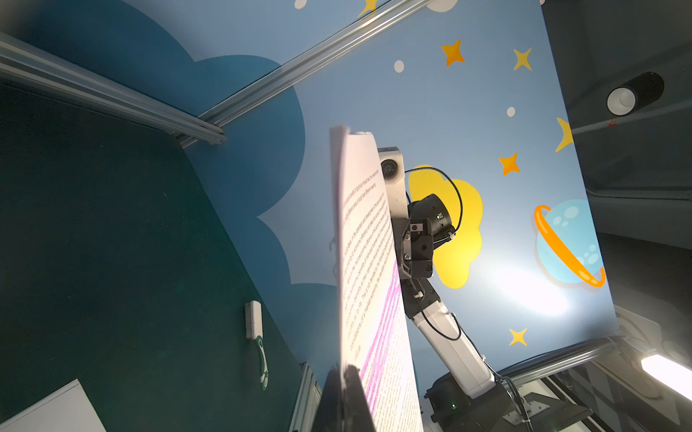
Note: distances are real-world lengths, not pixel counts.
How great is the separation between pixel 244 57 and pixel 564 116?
777mm

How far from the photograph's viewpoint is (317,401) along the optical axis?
748 mm

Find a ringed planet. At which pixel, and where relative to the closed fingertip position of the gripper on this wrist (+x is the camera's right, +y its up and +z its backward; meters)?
(566,243), offset (0.631, 0.030, -0.583)

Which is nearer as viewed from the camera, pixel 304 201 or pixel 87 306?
pixel 87 306

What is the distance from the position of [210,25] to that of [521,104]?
0.704 metres

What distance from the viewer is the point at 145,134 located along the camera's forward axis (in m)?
0.504

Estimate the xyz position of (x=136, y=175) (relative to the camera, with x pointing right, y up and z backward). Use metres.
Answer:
(-0.375, 0.103, -0.442)

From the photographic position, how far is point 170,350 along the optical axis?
14.78 inches

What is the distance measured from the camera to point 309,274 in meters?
0.717

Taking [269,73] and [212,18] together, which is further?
[269,73]

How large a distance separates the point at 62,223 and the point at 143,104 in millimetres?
215

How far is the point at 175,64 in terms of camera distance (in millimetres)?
433

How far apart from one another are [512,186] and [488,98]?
224 mm

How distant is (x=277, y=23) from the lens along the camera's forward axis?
45.4cm

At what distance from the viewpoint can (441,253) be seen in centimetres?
69.5

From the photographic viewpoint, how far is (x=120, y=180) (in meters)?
0.408

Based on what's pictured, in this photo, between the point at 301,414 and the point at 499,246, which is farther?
the point at 499,246

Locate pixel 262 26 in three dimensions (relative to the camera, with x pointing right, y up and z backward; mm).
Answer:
(-145, 360, -445)
